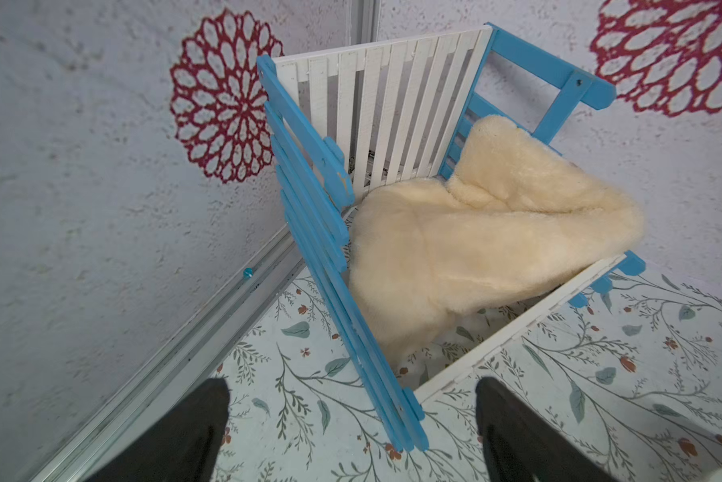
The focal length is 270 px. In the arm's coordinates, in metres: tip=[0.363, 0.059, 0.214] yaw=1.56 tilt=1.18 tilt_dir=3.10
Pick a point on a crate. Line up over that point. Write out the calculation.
Crate: at (407, 81)
Going straight down, the gripper lands at: (344, 451)
Error right in the picture ≈ 0.064 m
Error up in the picture ≈ 0.326 m
Picture right, in the arm's axes = (cos(yaw), sin(yaw)) = (cos(1.56), sin(1.56)) = (0.011, 1.000)
Picture up, in the arm's axes = (-sin(yaw), cos(yaw)) = (-1.000, 0.011)
Move = error right · picture right + error up · picture up = 0.064 · (0.011, 1.000) + 0.326 · (-1.000, 0.011) = (-0.325, 0.068) m
Target = tip + move = (0.363, 0.059) + (-0.325, 0.068) = (0.038, 0.127) m
Length of the move = √((-0.325)² + 0.068²) = 0.332 m
Already lined up (within 0.02 m)? 0.332 ≥ 0.02, so no
